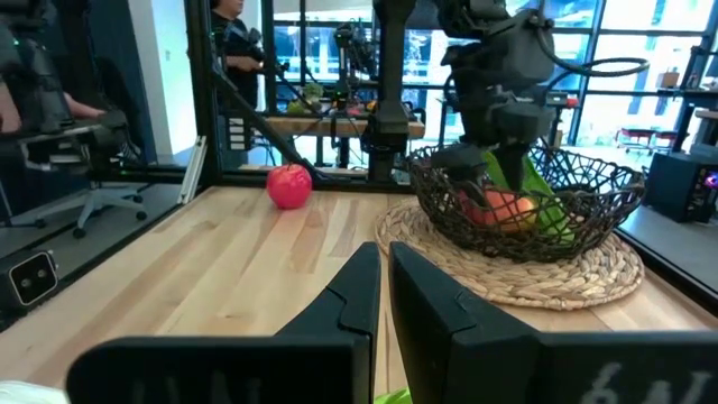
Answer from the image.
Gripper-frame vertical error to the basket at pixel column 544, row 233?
124 millimeters down
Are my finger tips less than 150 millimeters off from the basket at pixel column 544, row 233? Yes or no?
no
